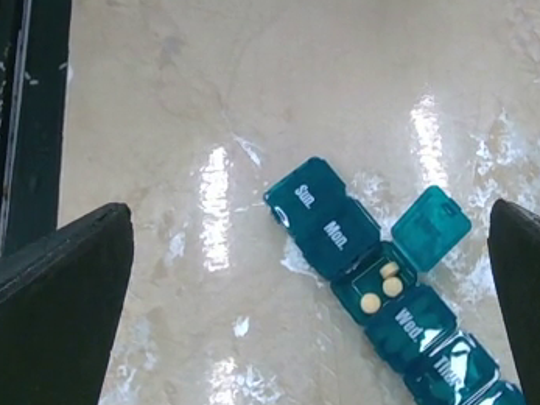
How much left-right adjustment before the fingers are lined up with the spot near column 427, row 335? Spell it out.

Right by five centimetres.

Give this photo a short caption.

Weekly organizer on a shiny surface

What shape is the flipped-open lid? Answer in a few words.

Square with cut or rounded corners

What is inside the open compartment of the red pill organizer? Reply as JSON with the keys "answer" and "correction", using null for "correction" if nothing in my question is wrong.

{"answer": "a few small, pale tablets", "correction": "the pill organizer is teal, not red"}

